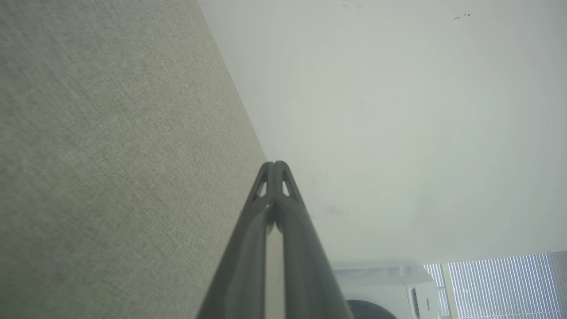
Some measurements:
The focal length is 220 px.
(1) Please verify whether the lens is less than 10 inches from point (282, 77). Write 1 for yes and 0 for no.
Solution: 0
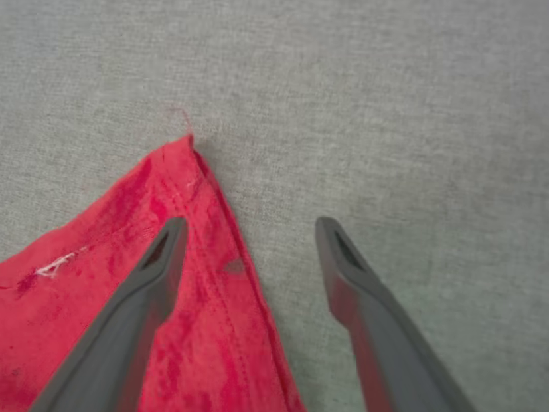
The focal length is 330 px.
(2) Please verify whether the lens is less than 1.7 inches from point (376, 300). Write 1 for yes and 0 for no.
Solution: 0
